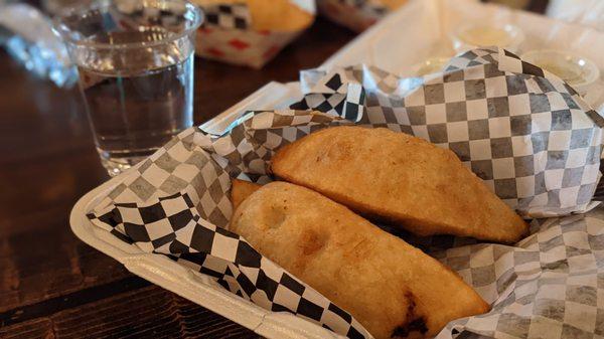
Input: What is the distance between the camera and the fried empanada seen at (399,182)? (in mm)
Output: 498 millimetres.
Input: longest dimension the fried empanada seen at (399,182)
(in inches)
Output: 5.5 inches.
